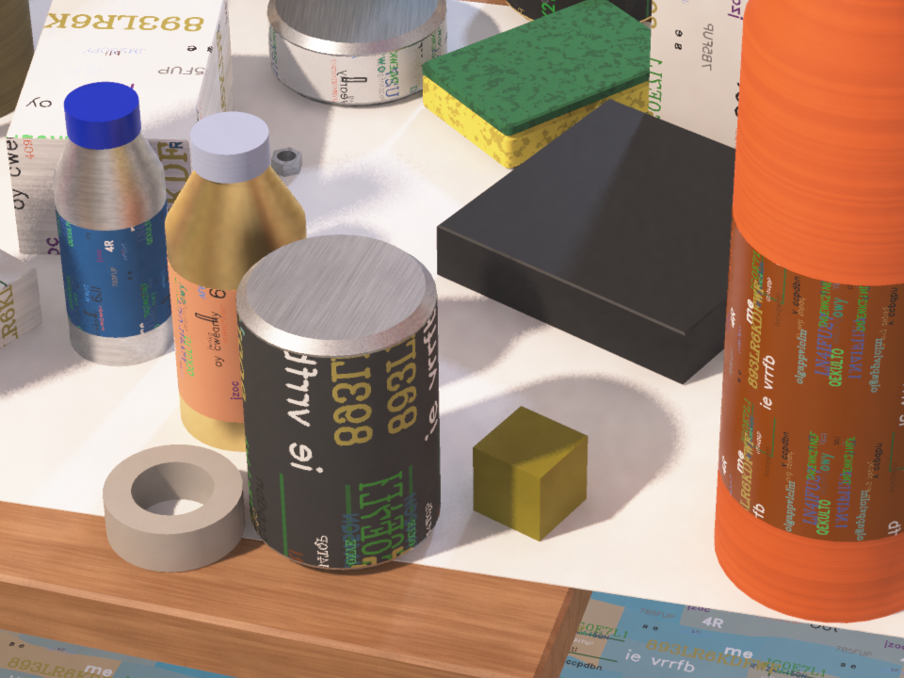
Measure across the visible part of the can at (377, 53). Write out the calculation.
True size ≈ 8.3 cm
Endpoints: (269, 53), (446, 53)
Apparent size = 446 - 269 = 177 px
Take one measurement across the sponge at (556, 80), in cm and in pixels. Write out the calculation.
True size ≈ 10.3 cm
Endpoints: (446, 123), (650, 45)
Apparent size = √((650 - 446)² + (123 - 45)²) = 218 px
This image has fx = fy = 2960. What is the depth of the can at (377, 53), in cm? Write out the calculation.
Depth = focal length × true size / apparent size = 2960 × 8.3 / 177 = 138.8 cm
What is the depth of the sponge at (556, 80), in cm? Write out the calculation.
Depth = focal length × true size / apparent size = 2960 × 10.3 / 218 = 139.9 cm
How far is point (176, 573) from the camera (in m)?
1.127
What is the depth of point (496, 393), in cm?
121.3
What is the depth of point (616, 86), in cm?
135.6
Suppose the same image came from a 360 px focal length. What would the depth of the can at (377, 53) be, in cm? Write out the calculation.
Depth = focal length × true size / apparent size = 360 × 8.3 / 177 = 16.9 cm
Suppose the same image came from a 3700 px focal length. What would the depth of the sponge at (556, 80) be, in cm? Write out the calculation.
Depth = focal length × true size / apparent size = 3700 × 10.3 / 218 = 174.8 cm
